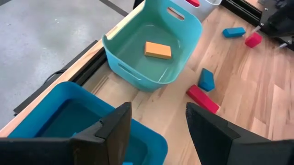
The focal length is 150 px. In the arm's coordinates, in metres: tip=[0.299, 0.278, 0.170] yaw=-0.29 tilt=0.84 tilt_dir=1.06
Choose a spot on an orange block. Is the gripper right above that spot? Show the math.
Orange block: pixel (158, 49)
Where the gripper would land: (130, 138)
Offset right in the image ≈ 0.053 m
Offset up in the image ≈ 0.192 m
Image right, in the arm's axes = (cos(yaw), sin(yaw)) = (cos(-0.29), sin(-0.29)) = (0.958, -0.286)
Image up, in the arm's axes = (-sin(yaw), cos(yaw)) = (0.286, 0.958)
Move = offset right · image right + offset up · image up = 0.053 · (0.958, -0.286) + 0.192 · (0.286, 0.958) = (0.106, 0.169) m
New position = tip + move = (0.299, 0.278) + (0.106, 0.169) = (0.405, 0.447) m
Length of the move = √(0.106² + 0.169²) = 0.199 m
Lined up (within 0.02 m)? 0.199 ≥ 0.02, so no
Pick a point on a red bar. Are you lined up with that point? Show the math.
Red bar: pixel (202, 98)
Where the gripper would land: (130, 138)
Offset right in the image ≈ 0.152 m
Offset up in the image ≈ 0.085 m
Image right, in the arm's axes = (cos(yaw), sin(yaw)) = (cos(-0.29), sin(-0.29)) = (0.958, -0.286)
Image up, in the arm's axes = (-sin(yaw), cos(yaw)) = (0.286, 0.958)
Move = offset right · image right + offset up · image up = 0.152 · (0.958, -0.286) + 0.085 · (0.286, 0.958) = (0.170, 0.038) m
New position = tip + move = (0.299, 0.278) + (0.170, 0.038) = (0.469, 0.316) m
Length of the move = √(0.170² + 0.038²) = 0.174 m
Lined up (within 0.02 m)? 0.174 ≥ 0.02, so no
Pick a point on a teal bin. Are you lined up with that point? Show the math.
Teal bin: pixel (133, 74)
Where the gripper would land: (130, 138)
Offset right in the image ≈ -0.007 m, after correcting for the viewing angle (in raw pixels, the point is right of the landing spot)
Offset up in the image ≈ 0.095 m
Image right, in the arm's axes = (cos(yaw), sin(yaw)) = (cos(-0.29), sin(-0.29)) = (0.958, -0.286)
Image up, in the arm's axes = (-sin(yaw), cos(yaw)) = (0.286, 0.958)
Move = offset right · image right + offset up · image up = -0.007 · (0.958, -0.286) + 0.095 · (0.286, 0.958) = (0.020, 0.093) m
New position = tip + move = (0.299, 0.278) + (0.020, 0.093) = (0.319, 0.371) m
Length of the move = √(0.020² + 0.093²) = 0.095 m
Lined up (within 0.02 m)? 0.095 ≥ 0.02, so no
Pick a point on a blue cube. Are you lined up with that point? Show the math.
Blue cube: pixel (206, 80)
Where the gripper would land: (130, 138)
Offset right in the image ≈ 0.168 m
Offset up in the image ≈ 0.129 m
Image right, in the arm's axes = (cos(yaw), sin(yaw)) = (cos(-0.29), sin(-0.29)) = (0.958, -0.286)
Image up, in the arm's axes = (-sin(yaw), cos(yaw)) = (0.286, 0.958)
Move = offset right · image right + offset up · image up = 0.168 · (0.958, -0.286) + 0.129 · (0.286, 0.958) = (0.198, 0.076) m
New position = tip + move = (0.299, 0.278) + (0.198, 0.076) = (0.497, 0.354) m
Length of the move = √(0.198² + 0.076²) = 0.212 m
Lined up (within 0.02 m)? 0.212 ≥ 0.02, so no
